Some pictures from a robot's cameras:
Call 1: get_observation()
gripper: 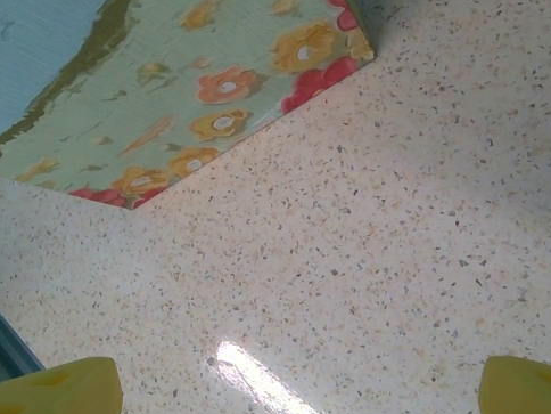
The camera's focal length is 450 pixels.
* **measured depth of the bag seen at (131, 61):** 209 millimeters
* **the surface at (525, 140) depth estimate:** 223 millimeters
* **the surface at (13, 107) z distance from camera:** 211 millimeters
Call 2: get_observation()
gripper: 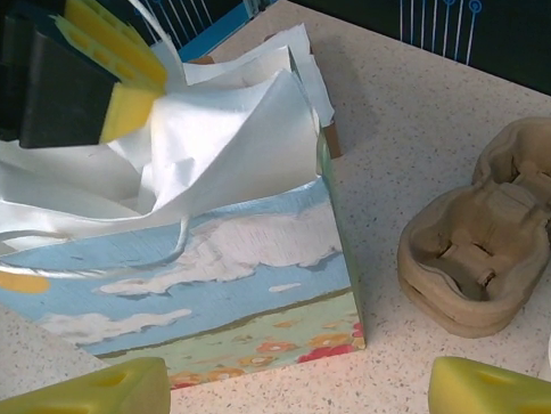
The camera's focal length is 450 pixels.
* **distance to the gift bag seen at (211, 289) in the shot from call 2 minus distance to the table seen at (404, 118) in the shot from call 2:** -294 millimeters
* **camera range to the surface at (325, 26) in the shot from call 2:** 727 millimeters
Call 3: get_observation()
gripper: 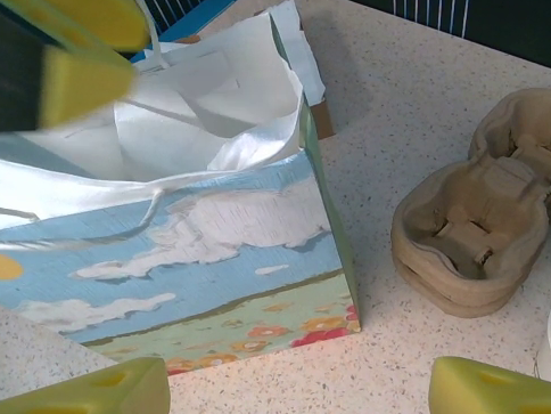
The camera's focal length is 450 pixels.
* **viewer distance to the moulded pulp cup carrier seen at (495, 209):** 360 millimeters
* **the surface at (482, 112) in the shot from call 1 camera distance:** 236 millimeters
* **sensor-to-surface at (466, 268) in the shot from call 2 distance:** 385 millimeters
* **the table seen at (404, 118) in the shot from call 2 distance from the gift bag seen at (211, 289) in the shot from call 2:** 397 millimeters
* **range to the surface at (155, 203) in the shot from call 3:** 207 millimeters
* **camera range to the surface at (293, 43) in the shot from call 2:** 632 millimeters
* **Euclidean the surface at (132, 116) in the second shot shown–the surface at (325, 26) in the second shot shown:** 586 millimeters
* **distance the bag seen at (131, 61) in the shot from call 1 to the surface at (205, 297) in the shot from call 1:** 157 millimeters
